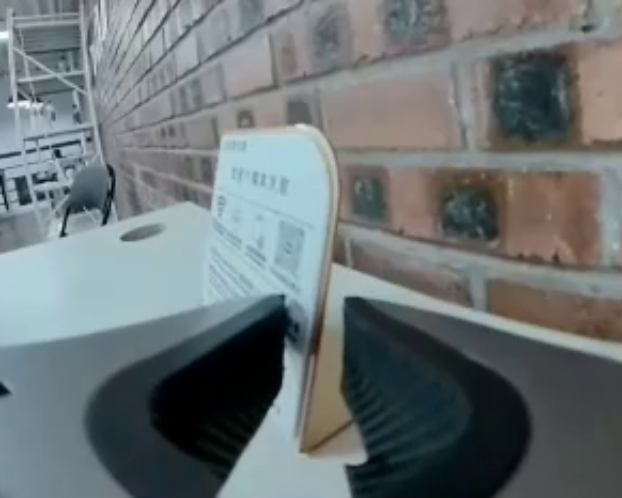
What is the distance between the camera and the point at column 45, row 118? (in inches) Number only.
79.1
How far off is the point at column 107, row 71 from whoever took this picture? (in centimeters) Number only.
119.2
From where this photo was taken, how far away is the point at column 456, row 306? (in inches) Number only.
7.4
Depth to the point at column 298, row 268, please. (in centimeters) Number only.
11.9
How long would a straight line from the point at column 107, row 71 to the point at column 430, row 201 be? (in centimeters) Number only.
161.2
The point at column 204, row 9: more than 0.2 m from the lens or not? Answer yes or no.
yes
